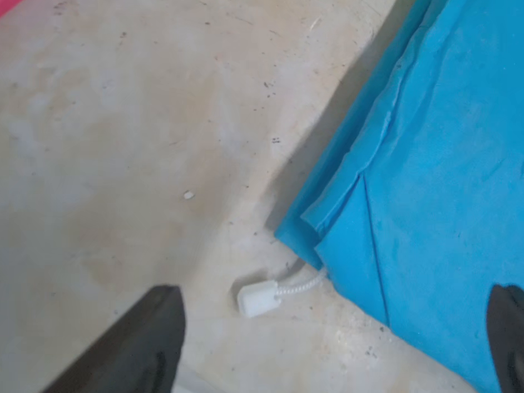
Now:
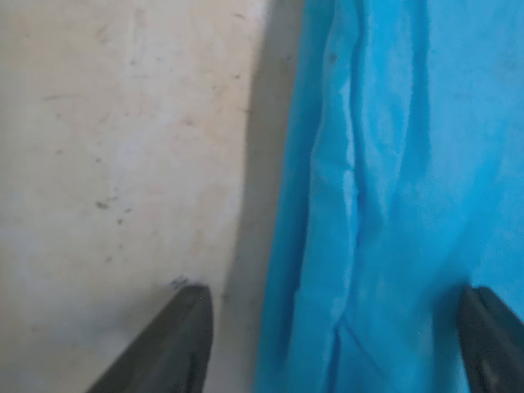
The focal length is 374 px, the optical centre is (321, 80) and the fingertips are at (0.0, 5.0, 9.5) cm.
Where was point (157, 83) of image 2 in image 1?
[312, 49]
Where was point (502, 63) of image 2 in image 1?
[463, 106]
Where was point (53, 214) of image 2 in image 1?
[246, 76]
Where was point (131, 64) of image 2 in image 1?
[306, 37]
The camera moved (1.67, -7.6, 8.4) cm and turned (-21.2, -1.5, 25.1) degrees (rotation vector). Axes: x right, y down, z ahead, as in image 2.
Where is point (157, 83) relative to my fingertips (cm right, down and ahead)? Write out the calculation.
In image 1: (312, 49)
Lens distortion: small
Without the rotation = (312, 49) rotated by (21.2, 1.5, -25.1) degrees = (275, -91)
Shift in y = -91 - 83 = -174 px
Pixels from centre = -91 - 80 = -171 px
Depth = (focal length · move down - pixels from centre · move ahead) / shift = (374 · (-7.6) - (-171) · 8.4) / (-174) = (-2842.4 - (-1436.4)) / (-174) = -1406 / (-174) = 8.1 cm
Right of the camera = (x - centre x) · depth / focal length = (157 - 321) · 8.1 / 374 = -3.6 cm
Down from the camera = (y - centre y) · depth / focal length = (83 - 80) · 8.1 / 374 = 0.1 cm
Offset = (right, down, depth) - fingertips = (-3.6, 0.1, 8.1) - (0.0, 5.0, 9.5) = (-3.6, -4.9, -1.4) cm
Between the fingers? no
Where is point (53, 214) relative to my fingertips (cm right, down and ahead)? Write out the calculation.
In image 1: (246, 76)
Lens distortion: small
Without the rotation = (246, 76) rotated by (21.2, 1.5, -25.1) degrees = (226, -31)
Shift in y = -31 - 214 = -245 px
Pixels from centre = -31 - 80 = -111 px
Depth = (focal length · move down - pixels from centre · move ahead) / shift = (374 · (-7.6) - (-111) · 8.4) / (-245) = (-2842.4 - (-932.4)) / (-245) = -1910 / (-245) = 7.8 cm
Right of the camera ≈ -5.6 cm
Down from the camera ≈ 2.6 cm
Offset = (right, down, depth) - fingertips = (-5.6, 2.6, 7.8) - (0.0, 5.0, 9.5) = (-5.6, -2.4, -1.7) cm
Between the fingers? no
